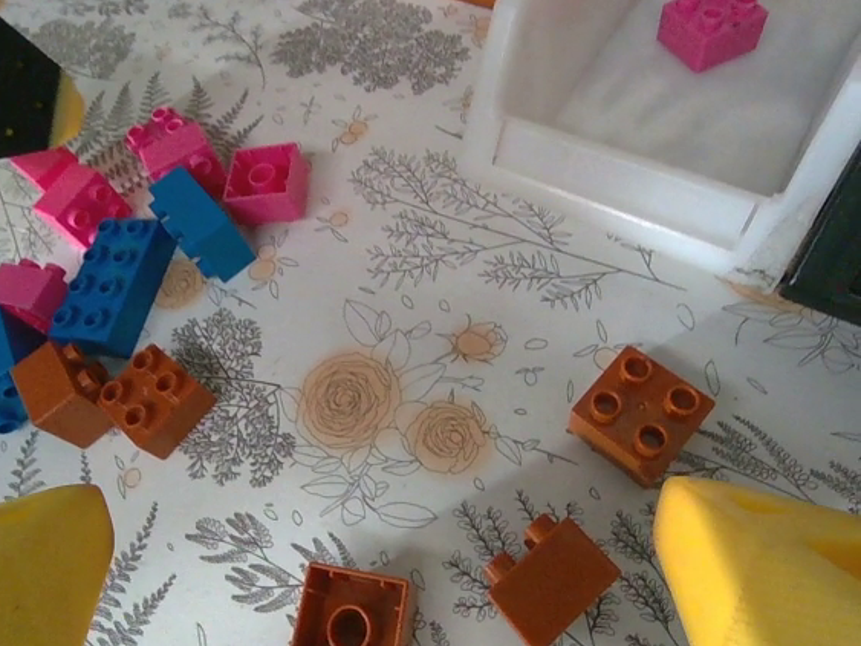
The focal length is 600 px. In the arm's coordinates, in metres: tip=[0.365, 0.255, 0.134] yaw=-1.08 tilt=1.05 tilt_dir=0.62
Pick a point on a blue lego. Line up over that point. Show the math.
Blue lego: pixel (101, 316)
Going straight down, the gripper lands at: (462, 600)
Offset right in the picture ≈ -0.139 m
Offset up in the picture ≈ 0.109 m
Picture right, in the arm's axes = (cos(yaw), sin(yaw)) = (cos(-1.08), sin(-1.08)) = (0.471, -0.882)
Picture up, in the arm's axes = (-sin(yaw), cos(yaw)) = (0.882, 0.471)
Move = offset right × picture right + offset up × picture up = -0.139 × (0.471, -0.882) + 0.109 × (0.882, 0.471) = (0.031, 0.174) m
New position = tip + move = (0.365, 0.255) + (0.031, 0.174) = (0.396, 0.429) m
Distance to move = √(0.031² + 0.174²) = 0.177 m
Lined up before moving (within 0.02 m)? 0.177 ≥ 0.02, so no
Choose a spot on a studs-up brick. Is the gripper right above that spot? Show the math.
Studs-up brick: pixel (638, 415)
Going straight down, the gripper lands at: (462, 600)
Offset right in the picture ≈ 0.063 m
Offset up in the picture ≈ 0.047 m
Picture right, in the arm's axes = (cos(yaw), sin(yaw)) = (cos(-1.08), sin(-1.08)) = (0.471, -0.882)
Picture up, in the arm's axes = (-sin(yaw), cos(yaw)) = (0.882, 0.471)
Move = offset right × picture right + offset up × picture up = 0.063 × (0.471, -0.882) + 0.047 × (0.882, 0.471) = (0.071, -0.033) m
New position = tip + move = (0.365, 0.255) + (0.071, -0.033) = (0.436, 0.222) m
Distance to move = √(0.071² + (-0.033)²) = 0.078 m
Lined up (within 0.02 m)? 0.078 ≥ 0.02, so no
